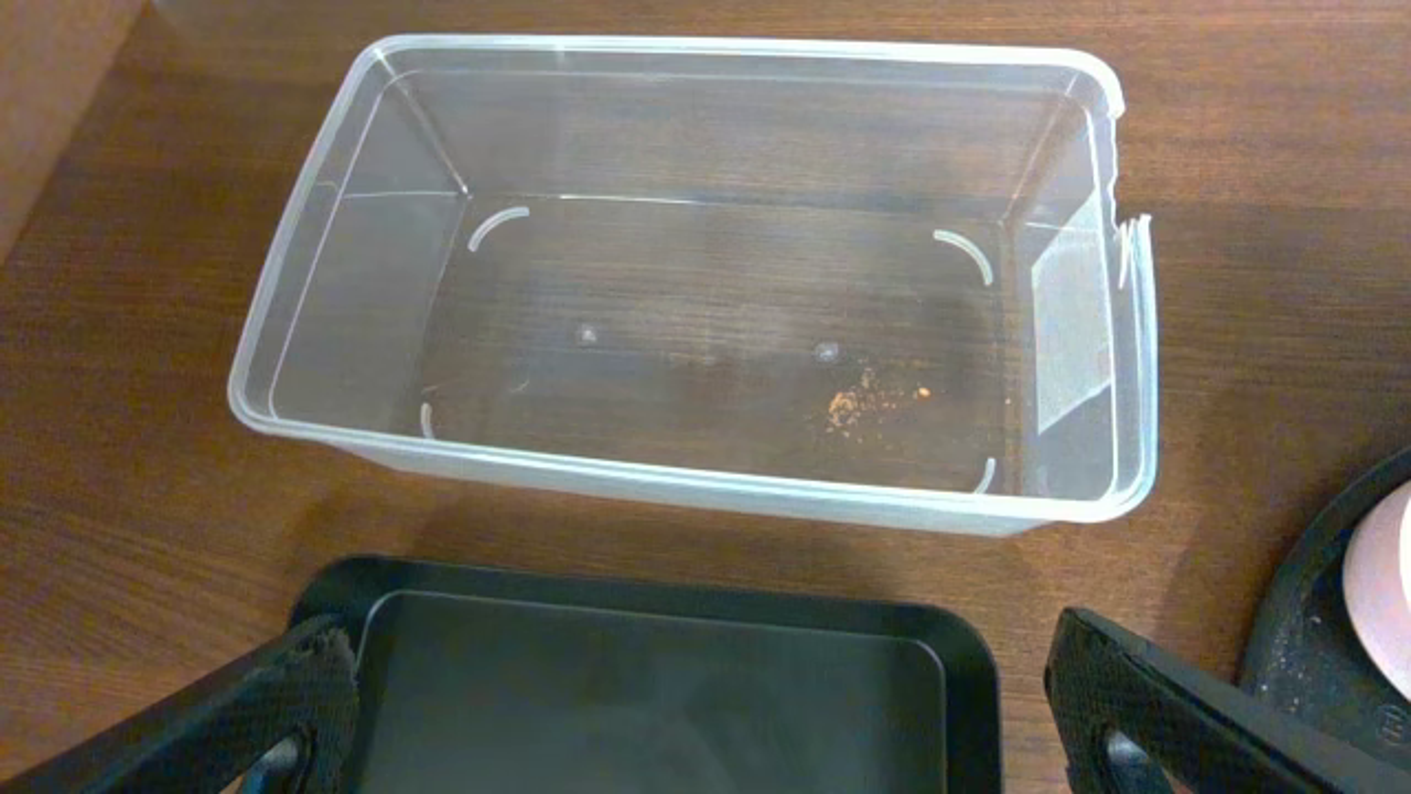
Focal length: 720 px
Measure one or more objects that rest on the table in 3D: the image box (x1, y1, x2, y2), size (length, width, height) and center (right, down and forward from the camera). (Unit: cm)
clear plastic container: [229, 35, 1157, 534]; [31.6, 18.7, 9.8]; [-0.3, -4.2, 30.7] cm

